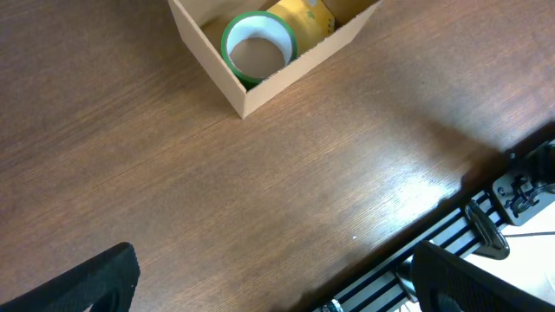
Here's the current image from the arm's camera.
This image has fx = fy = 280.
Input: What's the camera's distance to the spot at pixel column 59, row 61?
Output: About 34.4 cm
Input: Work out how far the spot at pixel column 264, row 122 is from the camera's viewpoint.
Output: About 37.1 cm
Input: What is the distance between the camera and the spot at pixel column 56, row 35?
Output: About 34.7 cm
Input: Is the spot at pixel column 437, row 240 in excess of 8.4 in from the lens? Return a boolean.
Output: True
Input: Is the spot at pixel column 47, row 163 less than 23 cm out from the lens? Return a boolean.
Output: False
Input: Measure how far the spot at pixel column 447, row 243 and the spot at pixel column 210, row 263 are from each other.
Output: About 31.2 cm
